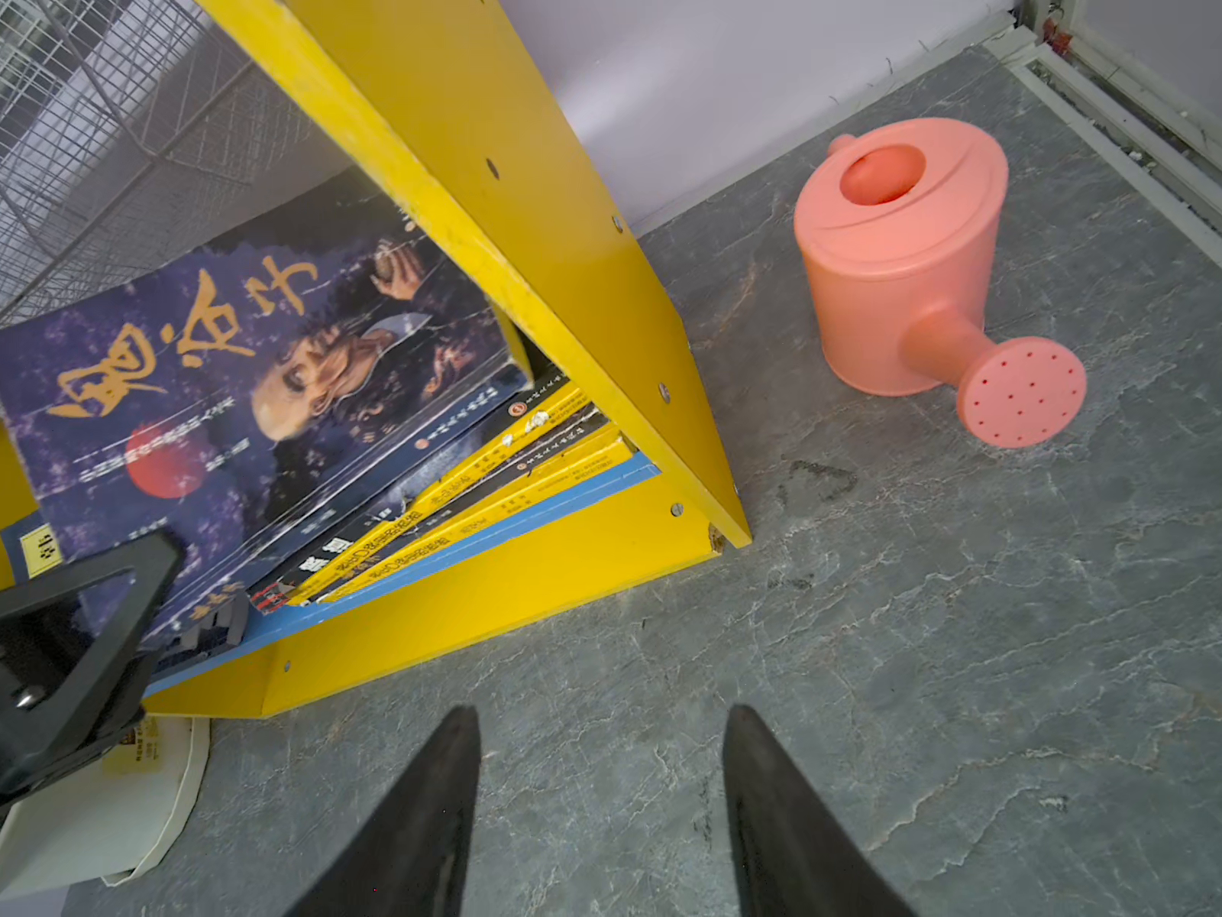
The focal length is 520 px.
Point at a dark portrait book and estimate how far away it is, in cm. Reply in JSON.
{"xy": [242, 390], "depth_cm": 23.5}
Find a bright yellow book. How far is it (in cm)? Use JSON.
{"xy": [603, 450], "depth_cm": 23.8}
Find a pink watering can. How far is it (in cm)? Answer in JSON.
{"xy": [899, 205], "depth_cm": 25.3}
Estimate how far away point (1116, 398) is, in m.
0.28
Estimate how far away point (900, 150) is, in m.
0.28
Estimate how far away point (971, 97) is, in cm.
40.2
